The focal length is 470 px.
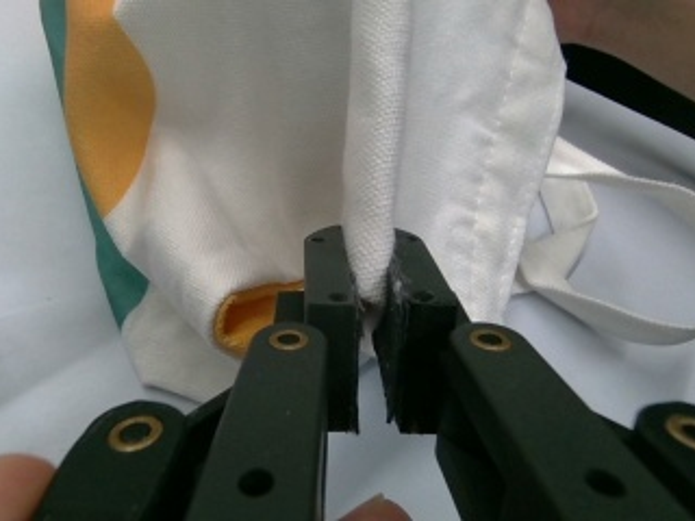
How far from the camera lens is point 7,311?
0.148 m

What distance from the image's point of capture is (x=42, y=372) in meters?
0.138

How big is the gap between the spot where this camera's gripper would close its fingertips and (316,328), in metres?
0.034

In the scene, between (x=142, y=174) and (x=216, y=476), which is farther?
(x=142, y=174)

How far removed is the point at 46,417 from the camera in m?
0.130

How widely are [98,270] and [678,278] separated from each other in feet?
0.908

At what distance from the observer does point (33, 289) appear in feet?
0.513

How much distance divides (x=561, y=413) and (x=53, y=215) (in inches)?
7.61

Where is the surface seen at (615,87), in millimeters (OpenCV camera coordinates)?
(231, -150, 424)

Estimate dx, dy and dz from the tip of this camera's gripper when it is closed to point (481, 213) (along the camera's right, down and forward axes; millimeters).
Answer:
(39, -21, 35)

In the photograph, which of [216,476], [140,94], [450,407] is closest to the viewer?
[216,476]

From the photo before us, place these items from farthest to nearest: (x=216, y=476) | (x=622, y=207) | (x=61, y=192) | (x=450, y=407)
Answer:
(x=622, y=207) → (x=61, y=192) → (x=450, y=407) → (x=216, y=476)

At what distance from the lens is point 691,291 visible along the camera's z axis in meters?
0.250

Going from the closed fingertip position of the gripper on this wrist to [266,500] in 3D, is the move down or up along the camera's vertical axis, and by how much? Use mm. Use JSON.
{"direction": "down", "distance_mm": 18}

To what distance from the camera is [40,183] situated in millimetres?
191

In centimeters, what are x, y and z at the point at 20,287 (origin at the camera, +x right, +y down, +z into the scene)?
(-11.5, 1.0, 15.6)

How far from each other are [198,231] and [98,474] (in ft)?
0.315

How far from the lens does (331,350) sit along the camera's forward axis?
81mm

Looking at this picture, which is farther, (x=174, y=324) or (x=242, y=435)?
(x=174, y=324)

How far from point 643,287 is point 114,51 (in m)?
0.251

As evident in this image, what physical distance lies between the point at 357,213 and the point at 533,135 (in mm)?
85

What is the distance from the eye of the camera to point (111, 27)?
0.128 metres

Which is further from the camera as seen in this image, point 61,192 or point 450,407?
point 61,192

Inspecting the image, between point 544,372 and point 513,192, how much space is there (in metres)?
0.095

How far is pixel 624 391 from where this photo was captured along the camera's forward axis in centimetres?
19.3

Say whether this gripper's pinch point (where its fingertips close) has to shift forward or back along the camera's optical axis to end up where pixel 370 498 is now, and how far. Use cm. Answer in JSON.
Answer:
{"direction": "forward", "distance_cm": 2.8}

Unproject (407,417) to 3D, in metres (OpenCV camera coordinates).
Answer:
(0.010, 0.028, 0.085)
